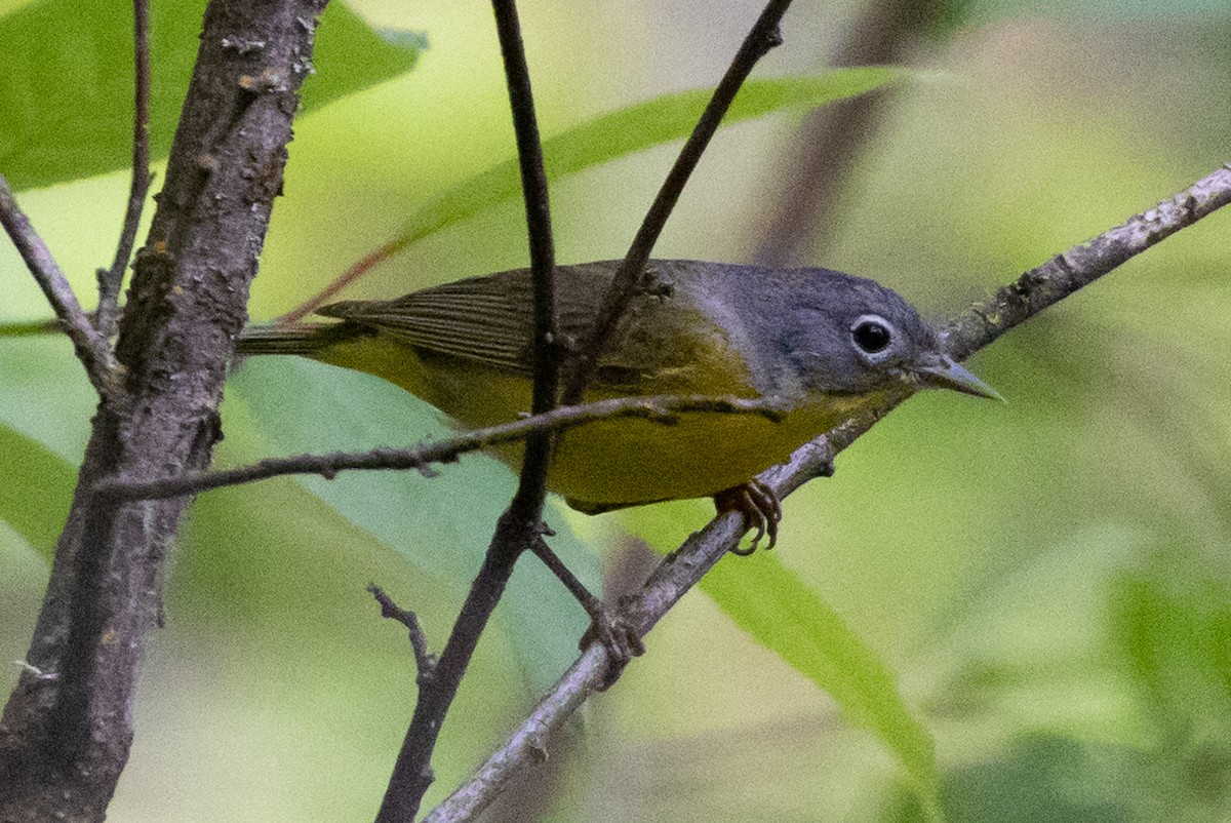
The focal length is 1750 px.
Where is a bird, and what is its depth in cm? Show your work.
Pixel: (648, 352)
Endpoints: (236, 346), (993, 389)
Span in the image = √((993 - 236)² + (389 - 346)²) = 758 px
Actual span ≈ 11.0 cm
Distance from the camera = focal length · actual span / span in the image = 1750 · 11.0 / 758 = 25.4 cm
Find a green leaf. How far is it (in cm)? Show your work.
Pixel: (638, 139)
Endpoints: (390, 245), (897, 75)
Span in the image = √((897 - 390)² + (245 - 75)²) = 535 px
Actual span ≈ 7.6 cm
Distance from the camera = focal length · actual span / span in the image = 1750 · 7.6 / 535 = 24.9 cm
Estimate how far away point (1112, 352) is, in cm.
30.5
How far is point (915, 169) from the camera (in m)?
0.308
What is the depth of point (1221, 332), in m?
0.307
